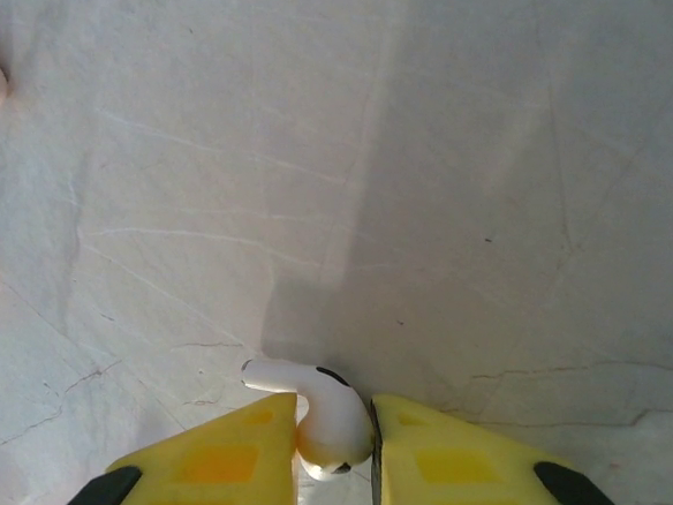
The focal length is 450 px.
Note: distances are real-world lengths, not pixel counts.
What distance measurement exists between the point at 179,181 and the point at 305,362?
47 mm

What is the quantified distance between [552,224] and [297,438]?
0.060m

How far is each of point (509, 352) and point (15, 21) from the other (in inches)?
5.05

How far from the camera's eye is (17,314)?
0.148m

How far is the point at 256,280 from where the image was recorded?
0.096 m

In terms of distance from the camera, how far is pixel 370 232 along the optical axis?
0.263 ft

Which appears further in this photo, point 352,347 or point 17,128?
point 17,128

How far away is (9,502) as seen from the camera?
20.9 centimetres

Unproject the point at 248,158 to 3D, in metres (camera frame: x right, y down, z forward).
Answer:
(-0.017, -0.018, 0.087)

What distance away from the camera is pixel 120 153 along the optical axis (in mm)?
102

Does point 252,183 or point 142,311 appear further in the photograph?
point 142,311

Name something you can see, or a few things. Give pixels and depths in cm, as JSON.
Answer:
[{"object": "white earbud", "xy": [330, 423], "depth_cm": 8.5}]

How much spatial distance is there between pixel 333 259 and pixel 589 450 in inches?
2.12

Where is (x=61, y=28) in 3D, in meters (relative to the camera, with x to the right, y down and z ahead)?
(-0.060, -0.049, 0.097)

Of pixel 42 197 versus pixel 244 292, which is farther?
pixel 42 197

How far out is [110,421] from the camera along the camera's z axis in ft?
0.470

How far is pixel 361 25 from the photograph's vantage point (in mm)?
69

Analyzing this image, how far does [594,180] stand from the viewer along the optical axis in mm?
62
